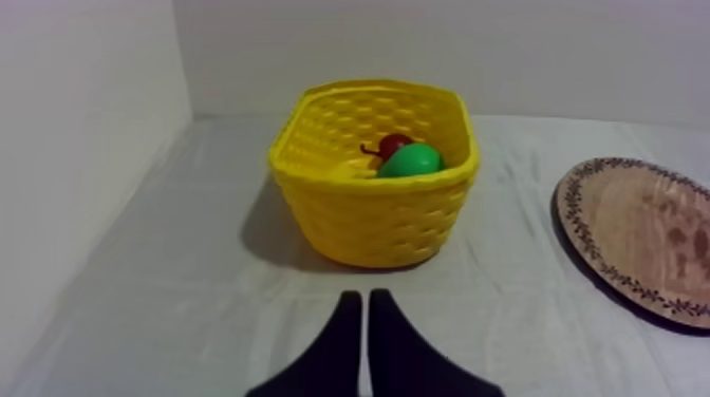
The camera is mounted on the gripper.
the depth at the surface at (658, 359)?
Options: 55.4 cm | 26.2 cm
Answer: 26.2 cm
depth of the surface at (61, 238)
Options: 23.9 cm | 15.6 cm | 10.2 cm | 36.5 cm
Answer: 36.5 cm
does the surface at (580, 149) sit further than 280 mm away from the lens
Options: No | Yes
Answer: Yes
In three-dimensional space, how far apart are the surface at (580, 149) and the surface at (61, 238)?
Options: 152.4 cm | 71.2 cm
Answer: 71.2 cm
